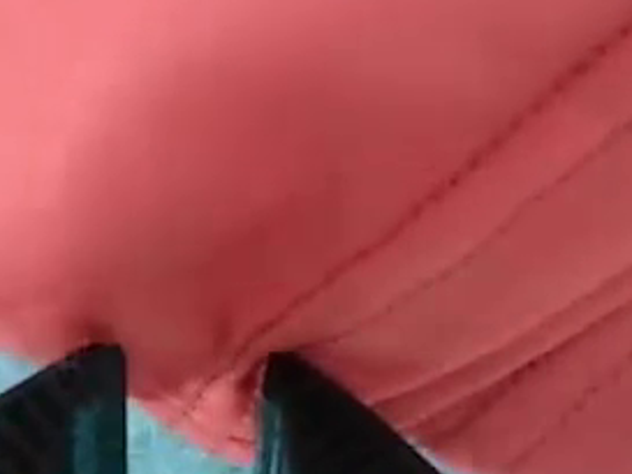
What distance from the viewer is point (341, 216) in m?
0.114

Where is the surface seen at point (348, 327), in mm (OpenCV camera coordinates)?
(4, 10, 121)

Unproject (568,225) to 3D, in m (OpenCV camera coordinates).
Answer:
(0.026, -0.001, 0.111)

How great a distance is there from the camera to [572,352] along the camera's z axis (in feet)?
0.400

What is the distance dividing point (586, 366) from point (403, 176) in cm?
3.2

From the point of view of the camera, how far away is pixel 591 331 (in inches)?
4.72

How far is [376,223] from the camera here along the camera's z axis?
0.375 ft

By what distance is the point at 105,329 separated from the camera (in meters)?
0.124

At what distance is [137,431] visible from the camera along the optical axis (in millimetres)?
135

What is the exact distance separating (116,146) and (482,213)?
3.9cm

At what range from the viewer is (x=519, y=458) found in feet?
0.423

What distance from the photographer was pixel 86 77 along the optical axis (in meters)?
0.103

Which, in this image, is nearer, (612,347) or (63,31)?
(63,31)
